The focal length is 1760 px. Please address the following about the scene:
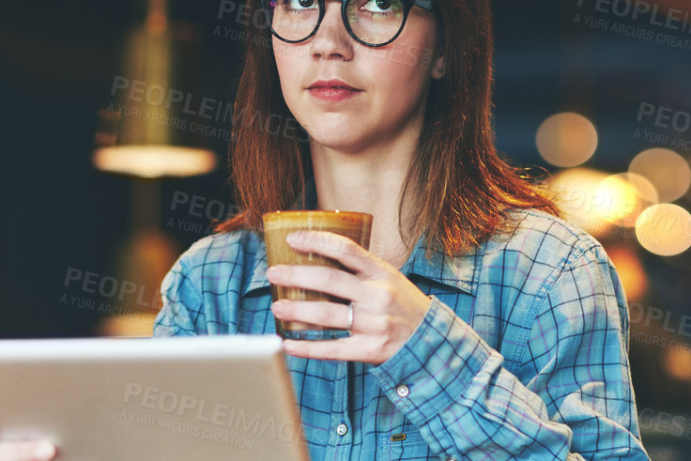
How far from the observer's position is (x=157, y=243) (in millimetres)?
6801

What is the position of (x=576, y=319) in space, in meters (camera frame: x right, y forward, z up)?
(0.26, 2.00, -0.10)

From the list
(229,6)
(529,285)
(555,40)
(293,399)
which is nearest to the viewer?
(293,399)

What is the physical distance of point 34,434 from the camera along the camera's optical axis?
1.70 m

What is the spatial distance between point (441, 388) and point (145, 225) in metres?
7.09

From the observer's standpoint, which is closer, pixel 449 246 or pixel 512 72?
pixel 449 246

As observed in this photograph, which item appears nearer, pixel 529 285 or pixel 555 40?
pixel 529 285

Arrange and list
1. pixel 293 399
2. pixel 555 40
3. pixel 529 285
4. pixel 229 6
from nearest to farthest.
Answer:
1. pixel 293 399
2. pixel 529 285
3. pixel 229 6
4. pixel 555 40

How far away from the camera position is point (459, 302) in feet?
6.90

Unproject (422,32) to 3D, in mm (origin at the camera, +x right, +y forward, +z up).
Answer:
(93, 2117, 238)

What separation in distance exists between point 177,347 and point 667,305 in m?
12.5

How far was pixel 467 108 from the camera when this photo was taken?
7.17ft

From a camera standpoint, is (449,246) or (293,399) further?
(449,246)

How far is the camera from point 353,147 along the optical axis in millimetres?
2148

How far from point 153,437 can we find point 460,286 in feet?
1.93

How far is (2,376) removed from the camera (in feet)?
5.39

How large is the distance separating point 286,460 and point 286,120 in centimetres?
87

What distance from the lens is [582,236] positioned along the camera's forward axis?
6.95 ft

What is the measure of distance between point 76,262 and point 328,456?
8173 millimetres

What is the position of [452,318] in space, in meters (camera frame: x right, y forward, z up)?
(0.10, 1.69, -0.08)

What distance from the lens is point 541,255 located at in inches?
82.3

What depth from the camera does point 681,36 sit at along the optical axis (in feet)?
34.3

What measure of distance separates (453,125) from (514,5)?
321 inches
